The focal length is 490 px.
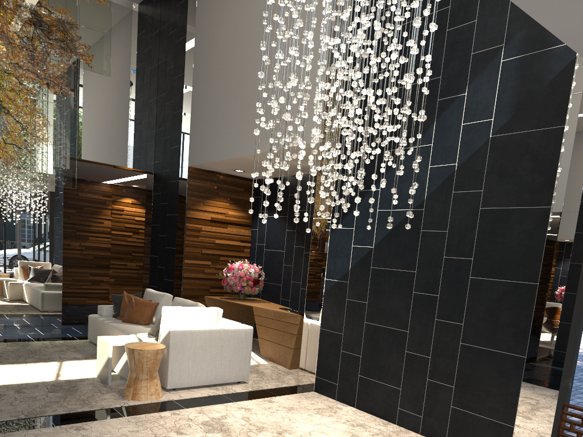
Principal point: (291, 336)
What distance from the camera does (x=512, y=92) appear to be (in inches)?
148

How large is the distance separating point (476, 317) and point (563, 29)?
2.07 meters

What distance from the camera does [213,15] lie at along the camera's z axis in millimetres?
7134

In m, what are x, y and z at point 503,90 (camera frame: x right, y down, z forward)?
(1.64, -1.91, 3.81)

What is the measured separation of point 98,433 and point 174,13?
744 cm

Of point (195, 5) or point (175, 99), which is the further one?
point (175, 99)

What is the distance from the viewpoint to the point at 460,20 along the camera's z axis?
407 cm

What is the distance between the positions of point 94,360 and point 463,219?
15.2ft

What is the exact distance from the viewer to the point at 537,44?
11.8ft

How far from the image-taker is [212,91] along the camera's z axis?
7243 millimetres

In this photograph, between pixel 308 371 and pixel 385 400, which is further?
pixel 308 371

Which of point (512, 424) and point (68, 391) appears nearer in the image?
point (512, 424)

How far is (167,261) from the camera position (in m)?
8.62

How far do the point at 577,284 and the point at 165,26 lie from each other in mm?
8129

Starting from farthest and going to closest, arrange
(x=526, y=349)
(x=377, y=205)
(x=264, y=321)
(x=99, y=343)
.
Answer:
(x=264, y=321) → (x=99, y=343) → (x=377, y=205) → (x=526, y=349)

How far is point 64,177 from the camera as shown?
7.21 metres

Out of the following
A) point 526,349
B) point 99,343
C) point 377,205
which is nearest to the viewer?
point 526,349

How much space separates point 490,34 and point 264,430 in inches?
146

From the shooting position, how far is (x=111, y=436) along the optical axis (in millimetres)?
3829

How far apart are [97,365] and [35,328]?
131 inches

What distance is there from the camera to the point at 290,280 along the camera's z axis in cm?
800

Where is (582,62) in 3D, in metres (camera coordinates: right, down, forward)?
(2.00, -1.88, 3.36)

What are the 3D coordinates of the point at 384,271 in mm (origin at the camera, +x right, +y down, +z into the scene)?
(908, -631, 4788)
